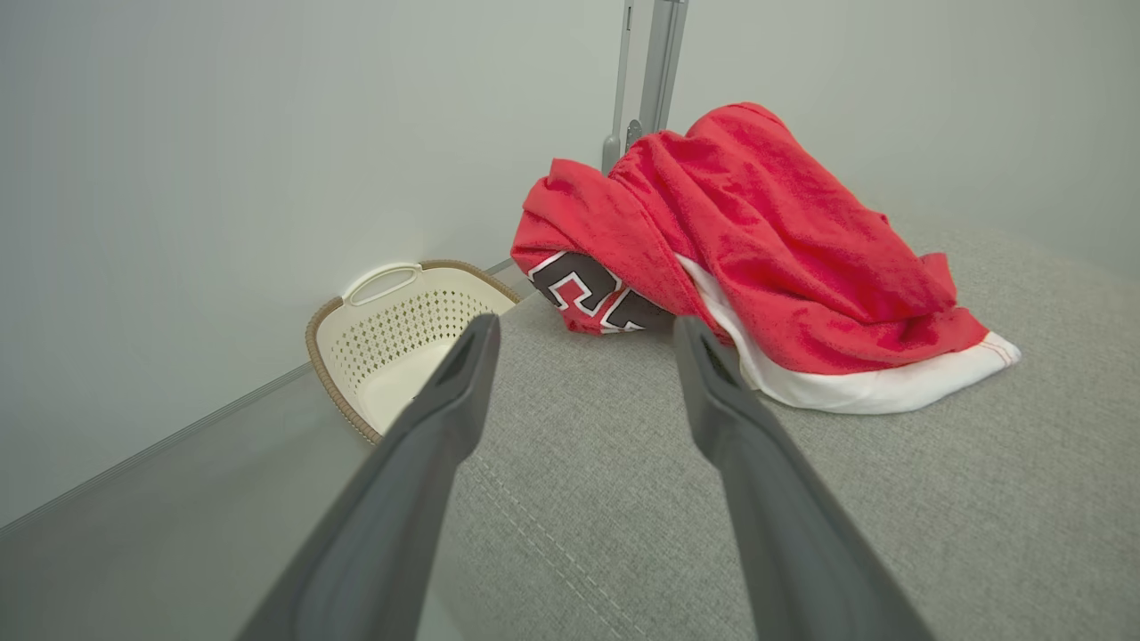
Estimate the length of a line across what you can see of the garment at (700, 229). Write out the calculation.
Physical span: about 26.0 cm
Edge pixels: (547, 176), (983, 327)
Span in the image = sqrt((983 - 547)^2 + (327 - 176)^2) = 461 px
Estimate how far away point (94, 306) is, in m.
0.389
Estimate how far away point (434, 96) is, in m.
0.556
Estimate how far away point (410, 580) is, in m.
0.062
